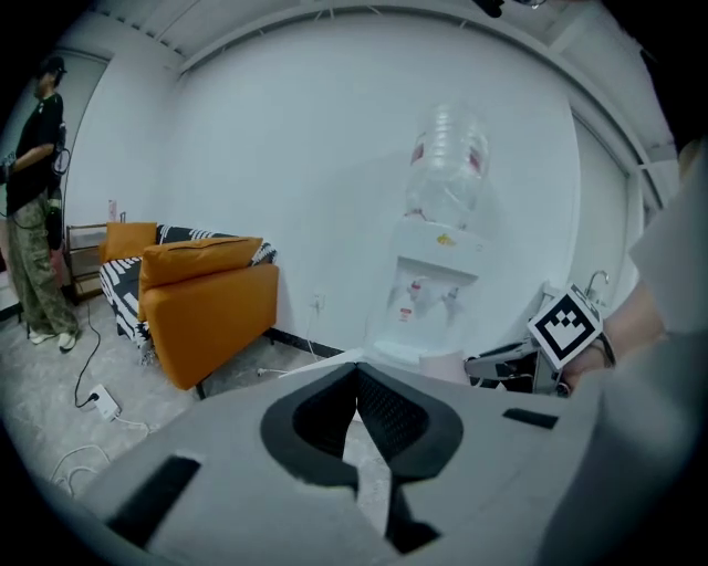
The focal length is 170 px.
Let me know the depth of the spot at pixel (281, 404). Roughly 5.9 cm
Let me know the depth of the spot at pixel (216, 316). Roughly 53.1 cm
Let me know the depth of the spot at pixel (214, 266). Roughly 50.9 cm
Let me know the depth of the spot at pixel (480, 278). Roughly 41.1 cm
